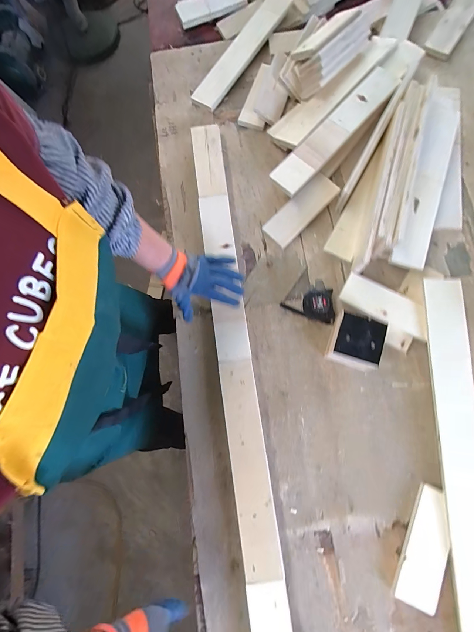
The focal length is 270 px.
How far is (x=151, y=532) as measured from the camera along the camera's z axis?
1.078 metres

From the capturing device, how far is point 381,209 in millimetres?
542

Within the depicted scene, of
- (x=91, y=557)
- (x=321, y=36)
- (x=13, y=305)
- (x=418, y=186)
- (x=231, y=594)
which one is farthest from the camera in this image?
(x=91, y=557)

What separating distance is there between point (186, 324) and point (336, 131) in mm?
555

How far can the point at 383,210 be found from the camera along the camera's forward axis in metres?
0.546

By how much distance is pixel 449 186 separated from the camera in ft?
1.952

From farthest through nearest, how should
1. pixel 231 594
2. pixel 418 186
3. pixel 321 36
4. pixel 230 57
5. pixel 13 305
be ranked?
1. pixel 230 57
2. pixel 321 36
3. pixel 418 186
4. pixel 231 594
5. pixel 13 305

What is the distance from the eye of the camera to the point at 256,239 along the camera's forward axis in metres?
0.671

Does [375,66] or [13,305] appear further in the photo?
[375,66]

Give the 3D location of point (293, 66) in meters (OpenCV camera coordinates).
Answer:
(0.142, -0.603, 0.696)

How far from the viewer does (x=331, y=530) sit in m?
0.495

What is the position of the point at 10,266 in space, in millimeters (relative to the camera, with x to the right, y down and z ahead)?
(-161, -34, 205)

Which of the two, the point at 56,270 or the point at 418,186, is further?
the point at 418,186

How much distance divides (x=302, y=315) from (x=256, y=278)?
14.1 cm

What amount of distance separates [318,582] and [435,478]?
0.970 ft

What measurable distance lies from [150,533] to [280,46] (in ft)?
5.580

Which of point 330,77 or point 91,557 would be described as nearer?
point 330,77

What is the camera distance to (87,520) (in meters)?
1.098

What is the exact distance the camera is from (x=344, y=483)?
51.4 centimetres

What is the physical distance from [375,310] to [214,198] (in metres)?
0.459

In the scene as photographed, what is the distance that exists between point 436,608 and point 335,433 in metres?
0.322

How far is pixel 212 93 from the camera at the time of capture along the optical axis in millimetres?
790

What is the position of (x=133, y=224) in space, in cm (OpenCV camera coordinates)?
(-16.6, -14.5, 46.0)
